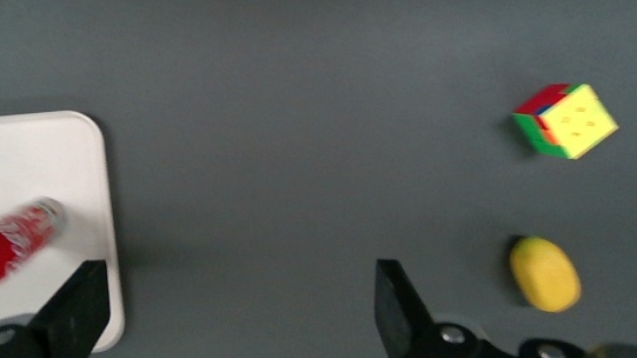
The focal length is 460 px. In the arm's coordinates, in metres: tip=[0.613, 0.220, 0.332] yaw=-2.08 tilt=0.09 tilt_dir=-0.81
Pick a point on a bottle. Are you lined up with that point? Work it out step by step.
Bottle: pixel (2, 244)
Where the gripper would land: (250, 147)
Error right in the picture ≈ -0.213 m
Error up in the picture ≈ -0.066 m
Picture right, in the arm's axes = (cos(yaw), sin(yaw)) = (cos(-2.08), sin(-2.08)) = (-0.487, -0.873)
Picture up, in the arm's axes = (-sin(yaw), cos(yaw)) = (0.873, -0.487)
Move = error right · picture right + error up · picture up = -0.213 · (-0.487, -0.873) + (-0.066) · (0.873, -0.487) = (0.046, 0.218) m
New position = tip + move = (0.613, 0.220) + (0.046, 0.218) = (0.659, 0.438) m
Length of the move = √(0.046² + 0.218²) = 0.223 m
Lined up (within 0.02 m)? 0.223 ≥ 0.02, so no
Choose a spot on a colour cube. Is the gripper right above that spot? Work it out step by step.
Colour cube: pixel (564, 120)
Where the gripper would land: (250, 147)
Error right in the picture ≈ 0.315 m
Error up in the picture ≈ 0.026 m
Picture right, in the arm's axes = (cos(yaw), sin(yaw)) = (cos(-2.08), sin(-2.08)) = (-0.487, -0.873)
Picture up, in the arm's axes = (-sin(yaw), cos(yaw)) = (0.873, -0.487)
Move = error right · picture right + error up · picture up = 0.315 · (-0.487, -0.873) + 0.026 · (0.873, -0.487) = (-0.131, -0.288) m
New position = tip + move = (0.613, 0.220) + (-0.131, -0.288) = (0.482, -0.068) m
Length of the move = √((-0.131)² + (-0.288)²) = 0.316 m
Lined up (within 0.02 m)? 0.316 ≥ 0.02, so no
